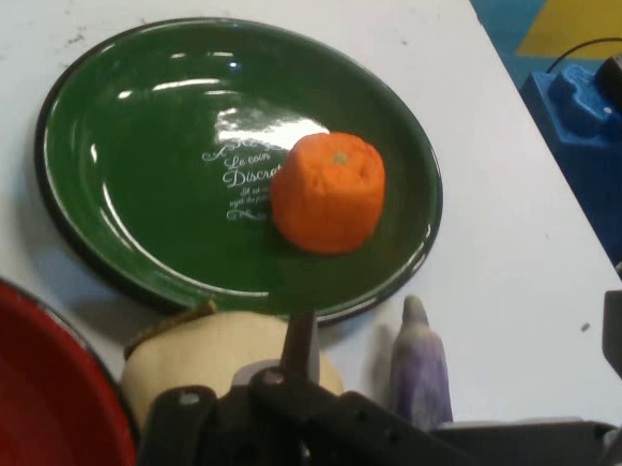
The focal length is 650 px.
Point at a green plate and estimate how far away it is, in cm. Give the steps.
Location: (167, 129)
Endpoints: (36, 150), (440, 184)
Apparent span = sqrt((440 - 36)^2 + (184 - 150)^2) = 405 px
Physical span ≈ 21.9 cm
Distance from the camera = focal length * physical span / apparent span = 650 * 21.9 / 405 = 35.1 cm
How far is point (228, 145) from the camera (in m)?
0.396
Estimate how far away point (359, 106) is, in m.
0.428
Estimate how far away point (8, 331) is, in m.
0.266
